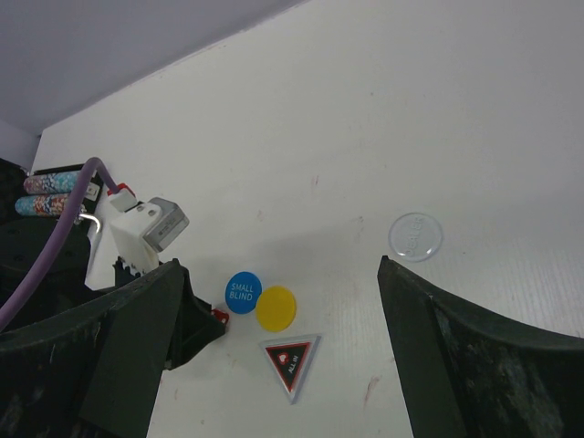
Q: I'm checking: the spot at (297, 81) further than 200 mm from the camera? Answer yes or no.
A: Yes.
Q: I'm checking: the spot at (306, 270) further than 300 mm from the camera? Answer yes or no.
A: Yes.
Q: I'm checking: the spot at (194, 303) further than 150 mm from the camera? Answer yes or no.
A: Yes.
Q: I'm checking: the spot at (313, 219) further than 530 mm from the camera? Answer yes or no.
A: No.
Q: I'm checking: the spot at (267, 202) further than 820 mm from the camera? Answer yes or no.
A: No.
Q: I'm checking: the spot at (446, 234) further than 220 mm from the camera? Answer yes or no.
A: Yes.
